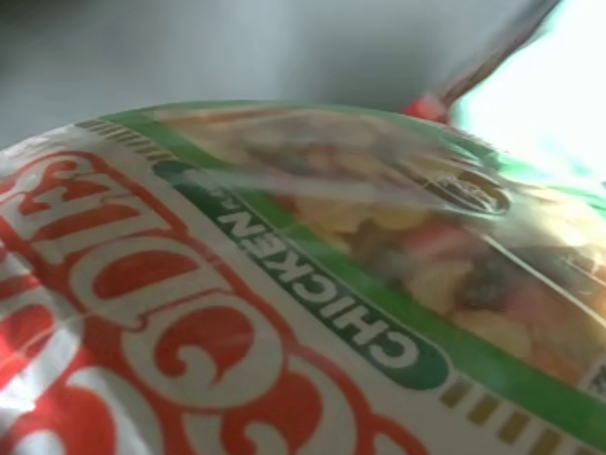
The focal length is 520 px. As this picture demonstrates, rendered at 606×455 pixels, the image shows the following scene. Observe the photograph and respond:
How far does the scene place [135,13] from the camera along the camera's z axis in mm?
157

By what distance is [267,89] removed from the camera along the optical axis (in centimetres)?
17.2

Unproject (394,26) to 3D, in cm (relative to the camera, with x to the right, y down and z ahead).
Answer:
(3.0, -6.5, 16.9)

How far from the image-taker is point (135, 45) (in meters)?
0.161

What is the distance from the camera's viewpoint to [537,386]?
0.066 metres

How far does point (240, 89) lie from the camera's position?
0.172 metres

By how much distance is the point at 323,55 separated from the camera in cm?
17.0

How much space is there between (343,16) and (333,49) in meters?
0.010

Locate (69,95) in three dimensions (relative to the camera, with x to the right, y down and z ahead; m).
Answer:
(-0.073, -0.041, 0.165)

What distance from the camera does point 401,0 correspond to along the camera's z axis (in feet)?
0.544

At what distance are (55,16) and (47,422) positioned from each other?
0.138 m

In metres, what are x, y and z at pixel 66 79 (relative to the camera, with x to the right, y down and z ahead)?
(-0.073, -0.046, 0.162)

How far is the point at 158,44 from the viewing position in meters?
0.161

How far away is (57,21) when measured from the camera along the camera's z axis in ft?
0.512
